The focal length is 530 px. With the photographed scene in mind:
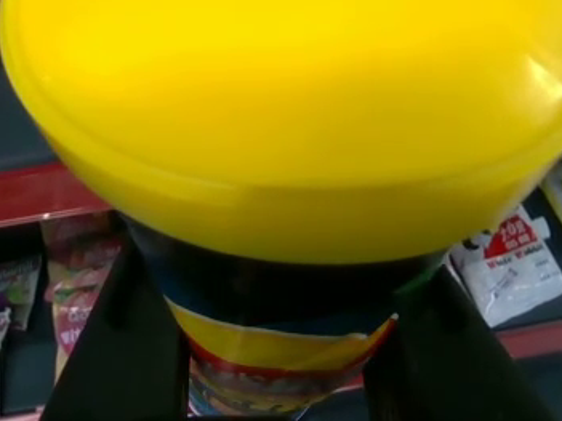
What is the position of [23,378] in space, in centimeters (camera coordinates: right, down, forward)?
(-34.6, 22.6, 66.9)

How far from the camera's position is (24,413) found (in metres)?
0.64

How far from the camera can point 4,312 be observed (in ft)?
2.29

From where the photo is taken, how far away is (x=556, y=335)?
2.411 feet

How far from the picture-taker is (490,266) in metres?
0.74

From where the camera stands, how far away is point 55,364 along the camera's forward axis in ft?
2.23

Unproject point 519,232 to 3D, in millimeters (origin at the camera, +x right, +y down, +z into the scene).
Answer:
(328, 31, 760)

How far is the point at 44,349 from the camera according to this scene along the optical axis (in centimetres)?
69.2

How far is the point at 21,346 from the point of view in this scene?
693mm

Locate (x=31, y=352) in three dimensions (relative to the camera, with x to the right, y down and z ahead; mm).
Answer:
(-345, 198, 690)

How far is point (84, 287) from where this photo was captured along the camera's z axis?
0.71 meters

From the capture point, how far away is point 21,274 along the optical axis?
2.506ft

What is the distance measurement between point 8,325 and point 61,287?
86mm
